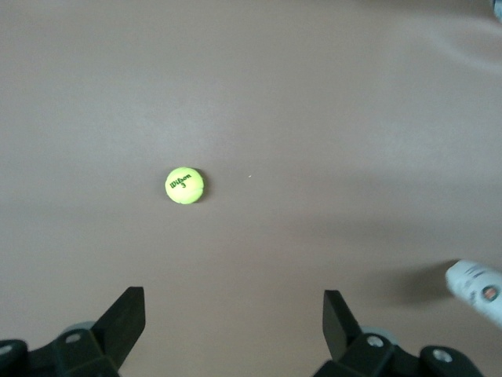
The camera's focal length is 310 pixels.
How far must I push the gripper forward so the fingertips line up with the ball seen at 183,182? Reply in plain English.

Roughly 38.4 cm ahead of the tips.

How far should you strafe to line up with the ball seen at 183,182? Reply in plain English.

Probably 11.5 cm left.

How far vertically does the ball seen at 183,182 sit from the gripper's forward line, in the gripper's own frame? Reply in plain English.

Estimate: 4.5 cm up.

